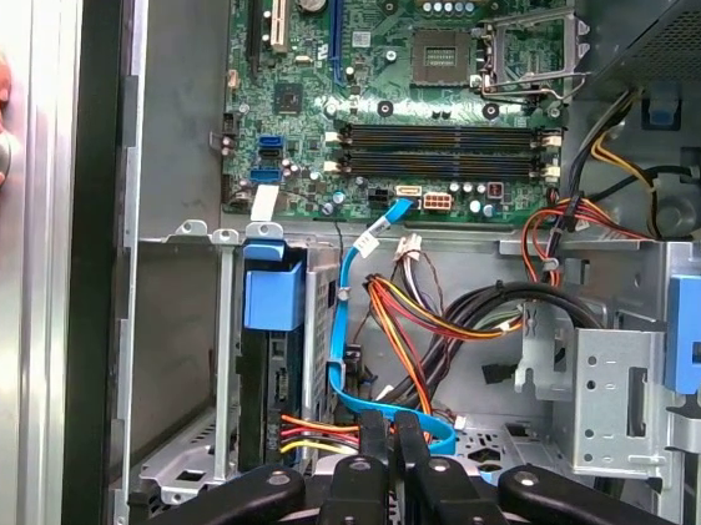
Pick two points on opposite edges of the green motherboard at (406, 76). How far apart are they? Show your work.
Actual size: about 23.8 cm
Opposite edges: (228, 72), (563, 81)
Size in the image = sqrt((563 - 228)^2 + (81 - 72)^2) = 335 px
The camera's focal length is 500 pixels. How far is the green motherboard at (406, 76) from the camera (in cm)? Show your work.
Depth = focal length * actual size / size in the image = 500 * 23.8 / 335 = 35.5 cm
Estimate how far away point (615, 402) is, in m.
0.20
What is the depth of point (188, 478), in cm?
23.4
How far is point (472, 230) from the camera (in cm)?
35.8
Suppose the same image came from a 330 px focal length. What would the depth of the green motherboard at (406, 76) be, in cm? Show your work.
Depth = focal length * actual size / size in the image = 330 * 23.8 / 335 = 23.4 cm
